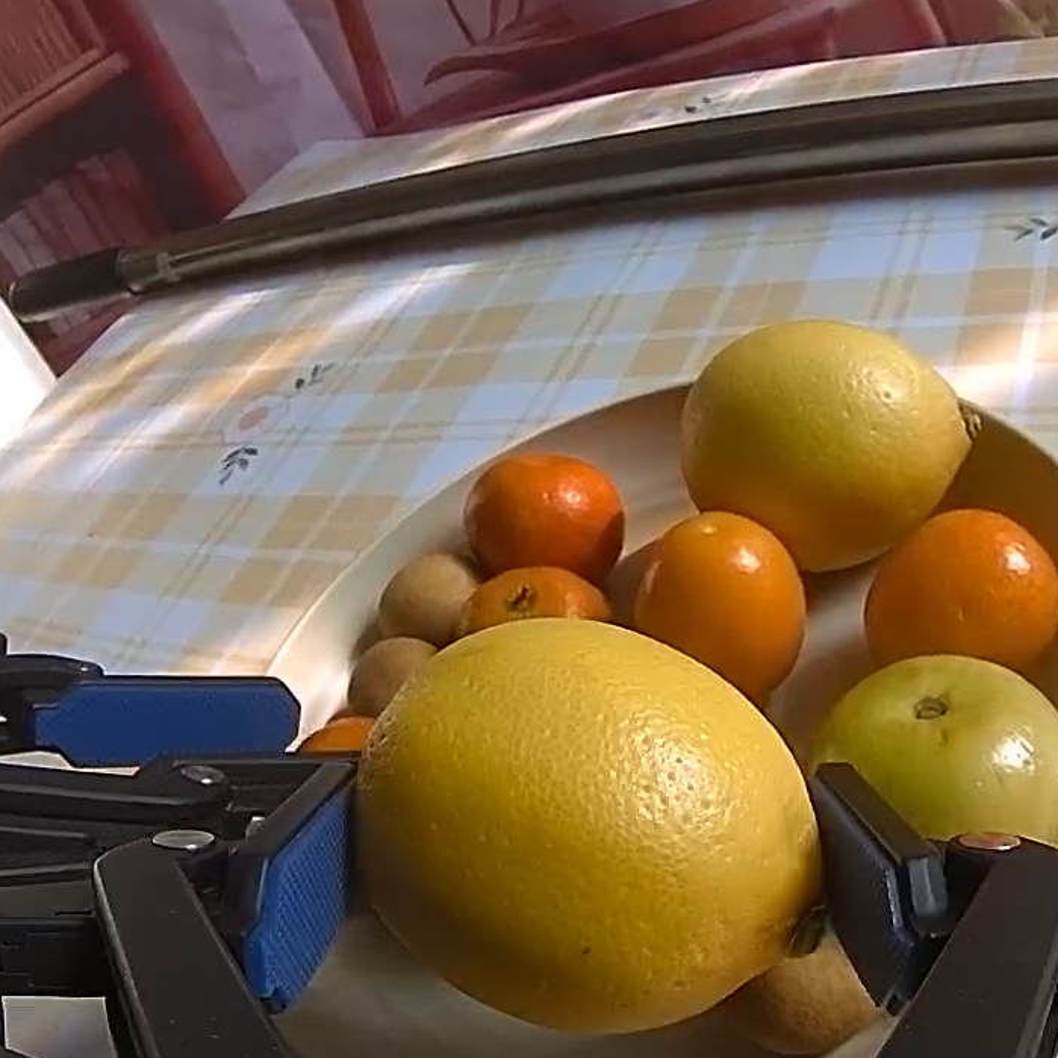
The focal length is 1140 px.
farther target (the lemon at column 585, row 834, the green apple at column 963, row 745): The green apple
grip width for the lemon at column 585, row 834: 0.052 metres
